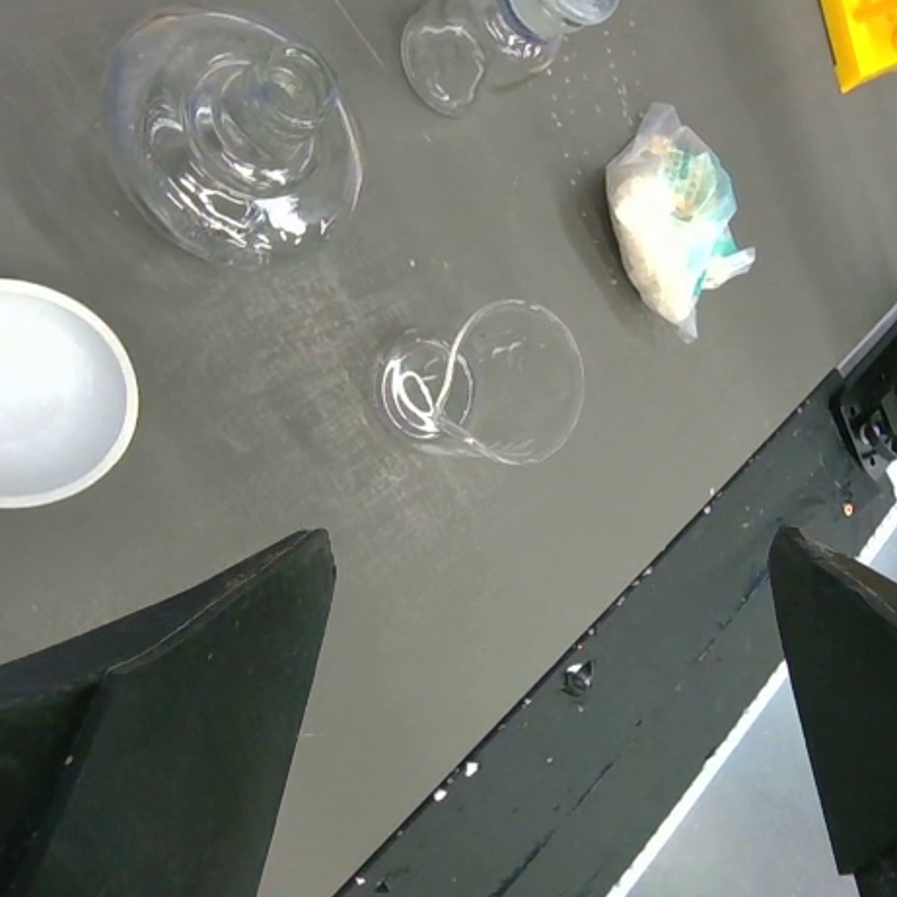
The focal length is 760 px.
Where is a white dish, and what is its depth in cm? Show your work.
Location: (24, 395)
Edge pixels: (24, 283), (24, 506)
Size in the image = 506 - 283 = 223 px
Actual size ≈ 6.5 cm
Depth = focal length × actual size / size in the image = 760 × 6.5 / 223 = 22.2 cm
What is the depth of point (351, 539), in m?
0.30
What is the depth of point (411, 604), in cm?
31.9
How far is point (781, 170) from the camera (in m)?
0.46
